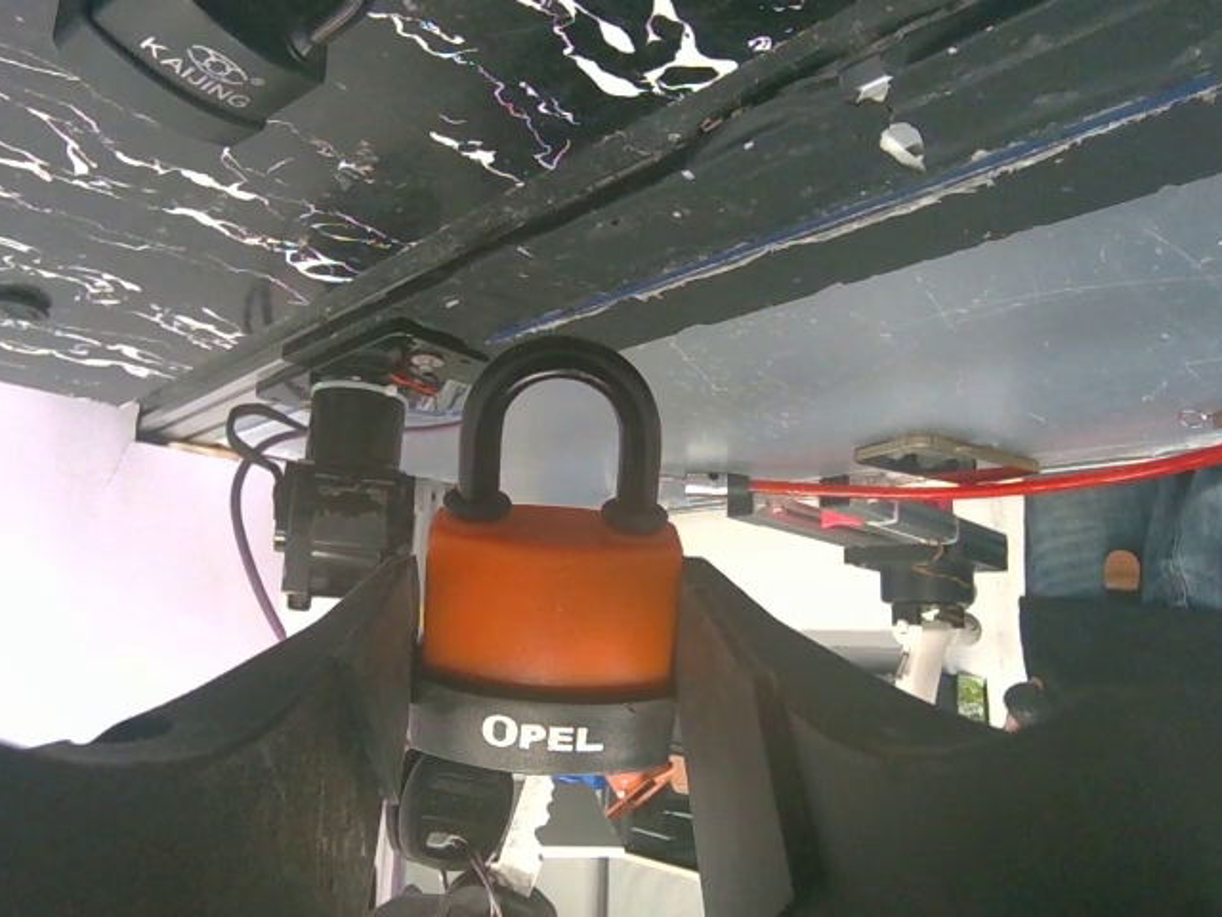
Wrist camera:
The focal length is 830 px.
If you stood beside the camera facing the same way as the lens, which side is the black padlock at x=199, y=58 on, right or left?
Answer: left
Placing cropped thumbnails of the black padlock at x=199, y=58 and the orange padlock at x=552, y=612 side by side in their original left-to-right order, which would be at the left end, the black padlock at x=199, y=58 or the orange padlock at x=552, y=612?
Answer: the black padlock
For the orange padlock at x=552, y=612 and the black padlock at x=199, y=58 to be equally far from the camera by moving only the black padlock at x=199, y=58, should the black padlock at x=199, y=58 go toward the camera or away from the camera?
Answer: toward the camera
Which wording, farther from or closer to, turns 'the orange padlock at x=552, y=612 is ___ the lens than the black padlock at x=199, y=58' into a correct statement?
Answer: closer to
